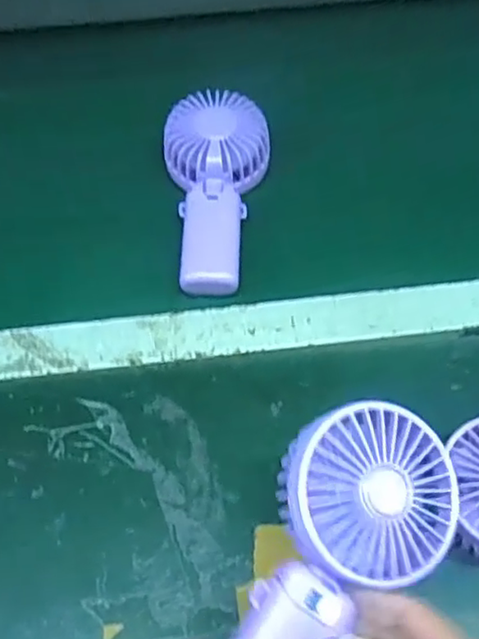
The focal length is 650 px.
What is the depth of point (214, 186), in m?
0.496
